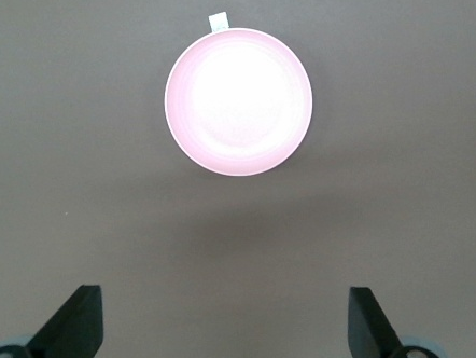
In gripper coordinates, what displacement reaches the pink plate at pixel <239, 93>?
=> Left by 0.4 inches, up by 3.5 inches and forward by 16.7 inches
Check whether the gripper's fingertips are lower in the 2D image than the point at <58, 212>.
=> Yes
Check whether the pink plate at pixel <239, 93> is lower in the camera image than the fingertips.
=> No
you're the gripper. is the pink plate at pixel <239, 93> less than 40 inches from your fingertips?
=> Yes
